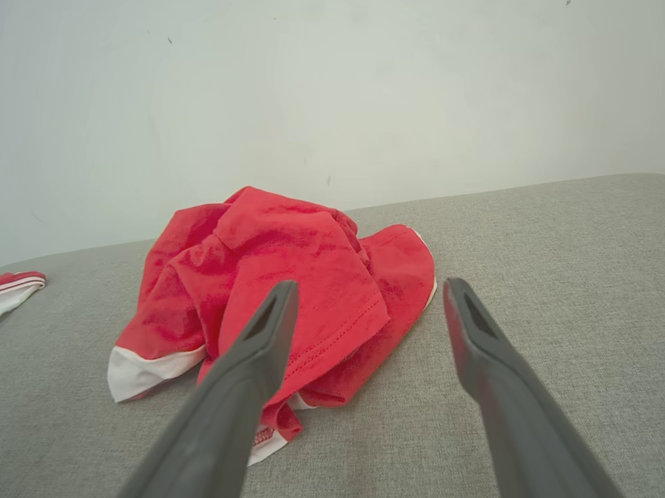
The camera is separated from the surface at column 313, row 471 by 18.0 cm.
The straight-line distance between the surface at column 649, row 389 and the surface at column 98, row 100 is 80.9 cm.
The z-distance from the camera to the surface at column 233, row 456 is 6.7 cm.
